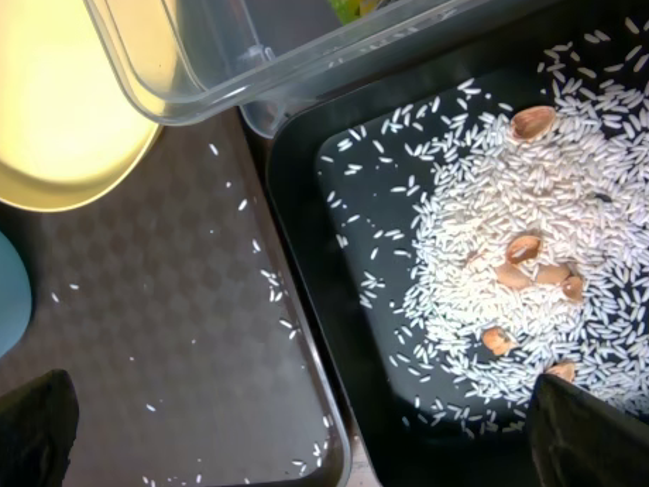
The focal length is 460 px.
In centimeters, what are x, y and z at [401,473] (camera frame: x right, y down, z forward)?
(3.6, 10.9, 21.9)

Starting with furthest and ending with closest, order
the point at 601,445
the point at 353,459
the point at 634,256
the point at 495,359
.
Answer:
the point at 353,459, the point at 495,359, the point at 634,256, the point at 601,445

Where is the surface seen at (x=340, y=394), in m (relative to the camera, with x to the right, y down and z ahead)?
(0.008, 0.080, 0.243)

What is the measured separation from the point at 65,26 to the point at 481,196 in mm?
234

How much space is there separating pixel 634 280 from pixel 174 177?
223 mm

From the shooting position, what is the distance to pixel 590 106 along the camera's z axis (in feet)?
0.626

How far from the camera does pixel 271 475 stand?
10.60 inches

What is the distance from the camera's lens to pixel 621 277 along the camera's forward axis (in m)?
0.201

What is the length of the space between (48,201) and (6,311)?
0.249 ft

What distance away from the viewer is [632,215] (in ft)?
0.638

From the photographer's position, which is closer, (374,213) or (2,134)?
(374,213)

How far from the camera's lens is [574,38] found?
0.188m

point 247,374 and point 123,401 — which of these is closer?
point 247,374

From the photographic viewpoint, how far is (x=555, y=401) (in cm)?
8.8

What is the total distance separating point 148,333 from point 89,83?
0.147 metres

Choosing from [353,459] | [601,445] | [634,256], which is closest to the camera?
[601,445]

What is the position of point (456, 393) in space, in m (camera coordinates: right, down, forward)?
(0.065, 0.074, 0.230)

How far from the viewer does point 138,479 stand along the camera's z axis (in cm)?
29.8

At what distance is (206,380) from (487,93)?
211 millimetres

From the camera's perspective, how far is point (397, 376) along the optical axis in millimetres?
237

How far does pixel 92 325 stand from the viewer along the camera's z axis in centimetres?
28.0

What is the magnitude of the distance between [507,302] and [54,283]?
265 millimetres
